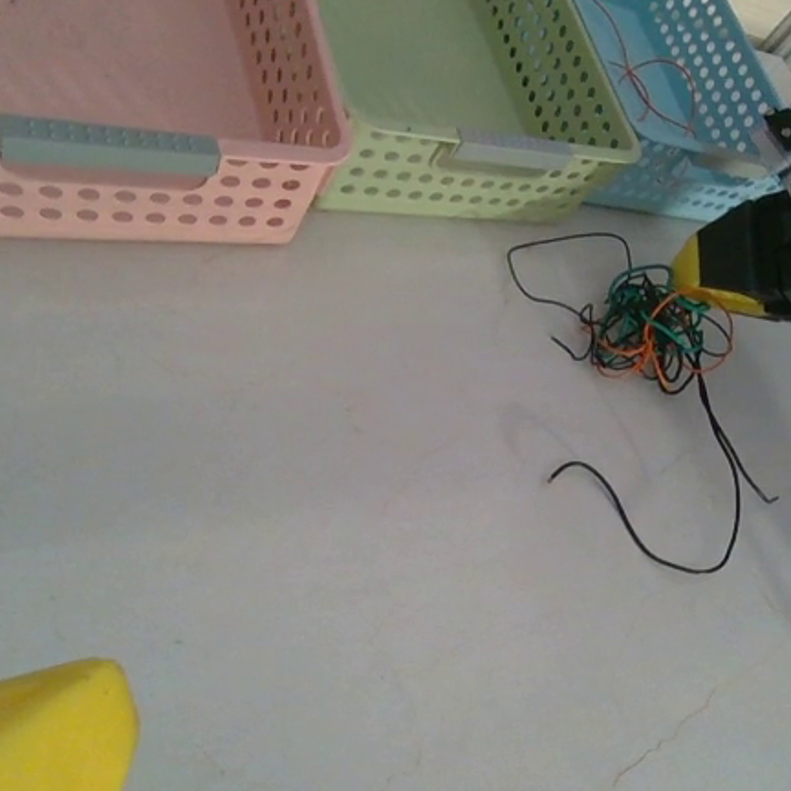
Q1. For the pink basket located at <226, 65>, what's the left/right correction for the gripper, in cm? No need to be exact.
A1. 16 centimeters left or so.

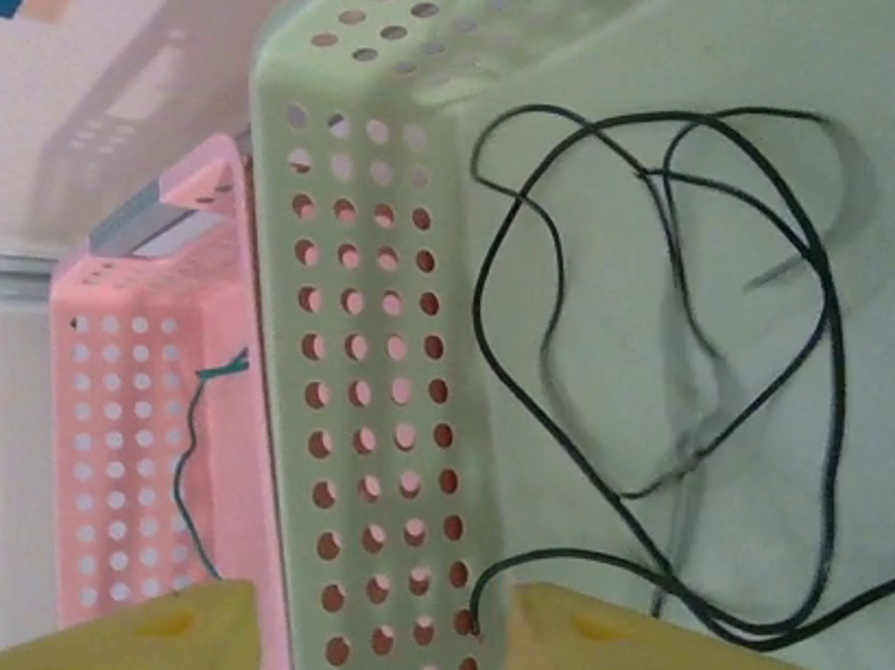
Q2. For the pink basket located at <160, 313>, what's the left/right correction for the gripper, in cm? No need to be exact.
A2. 12 centimeters left or so.

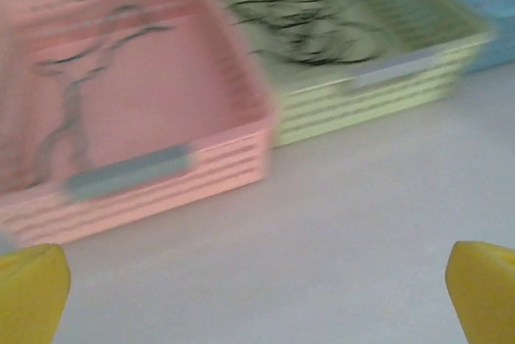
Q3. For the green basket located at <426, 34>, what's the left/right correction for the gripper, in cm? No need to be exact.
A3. 18 centimeters right or so.

